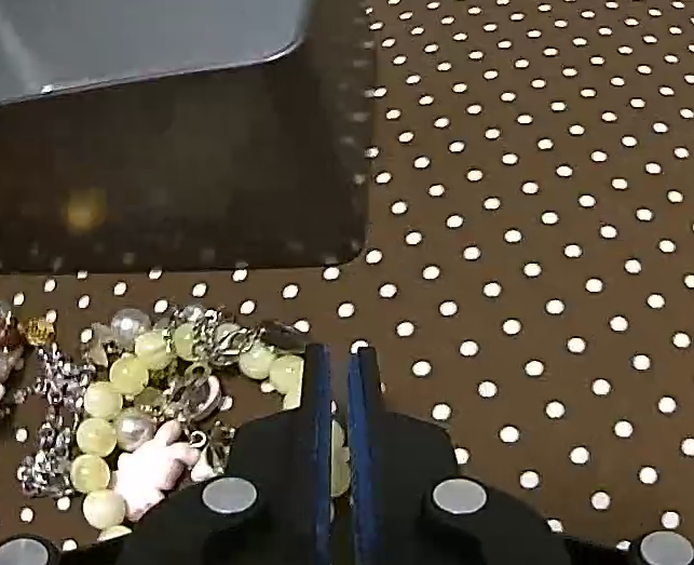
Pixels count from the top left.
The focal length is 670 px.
Q1. In this photo, does the point at <457, 418> lie less than 0.09 metres from the point the shot was taken from? (yes/no)
A1. no

Q2. Is the point at <685, 328> or is the point at <272, 520> the farther one from the camera?
A2. the point at <685, 328>

Q3. Can you estimate how far the point at <77, 49> is from the point at <322, 171> (metres)?
A3. 0.065 metres

Q4. Which is nearer to us in this shot, the point at <563, 159> or the point at <322, 171>?
A4. the point at <322, 171>

Q5. how far apart the point at <685, 328> and the point at <457, 418>
Use metres.
A5. 0.060 metres

